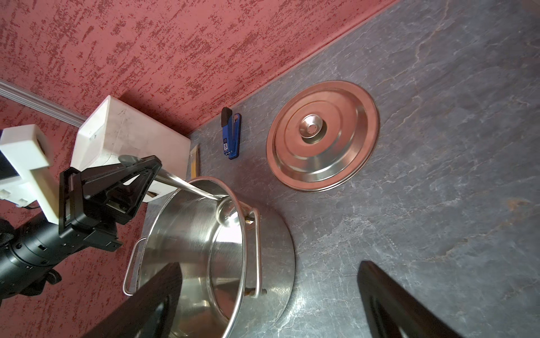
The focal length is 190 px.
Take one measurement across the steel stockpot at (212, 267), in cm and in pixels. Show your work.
True size ~ 29.2 cm
Edges: (152, 225), (280, 315)
Size in pixels = sqrt((280 - 152)**2 + (315 - 225)**2) = 156 px
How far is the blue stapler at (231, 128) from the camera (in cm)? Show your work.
True size ~ 15.1 cm
Edges: (231, 109), (231, 159)
Size in pixels = 159 - 109 = 50 px
Distance from the camera = focal length * true size / size in pixels = 190 * 15.1 / 50 = 57.4 cm
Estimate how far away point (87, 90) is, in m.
0.618
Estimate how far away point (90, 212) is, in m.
0.200
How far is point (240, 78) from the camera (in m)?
0.624
